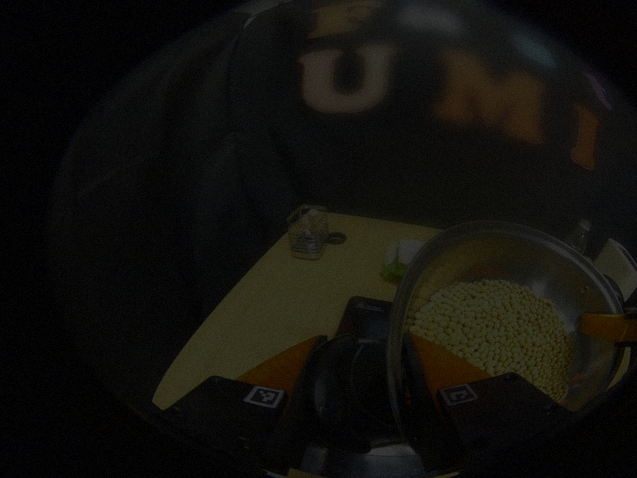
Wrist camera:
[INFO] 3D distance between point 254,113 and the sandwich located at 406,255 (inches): 25.2
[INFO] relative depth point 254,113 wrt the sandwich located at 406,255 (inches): 5.6
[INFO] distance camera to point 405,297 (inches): 4.9
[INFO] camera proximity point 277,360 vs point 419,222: point 277,360
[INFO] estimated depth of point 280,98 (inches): 19.2
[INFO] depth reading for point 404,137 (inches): 16.9
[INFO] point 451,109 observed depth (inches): 12.8
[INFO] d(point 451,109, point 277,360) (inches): 22.9
